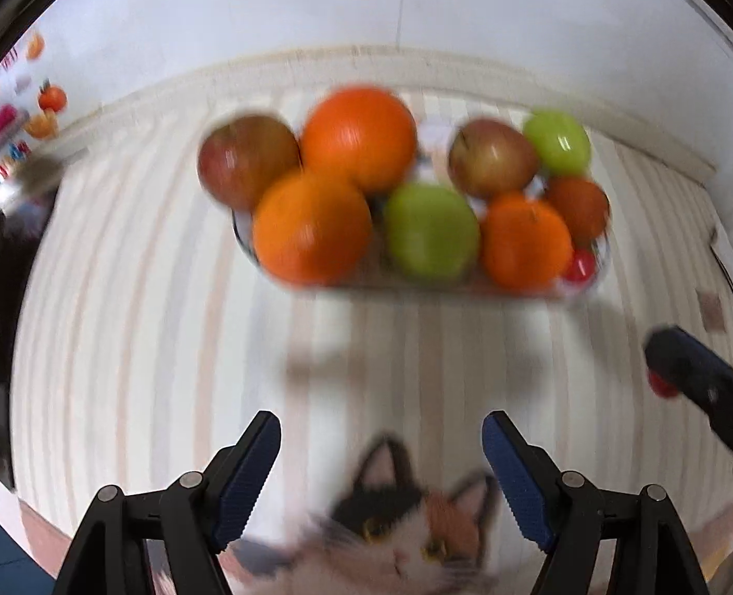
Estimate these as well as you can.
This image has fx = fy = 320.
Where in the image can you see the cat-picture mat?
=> (393, 553)
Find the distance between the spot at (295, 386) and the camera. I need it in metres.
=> 0.196 meters
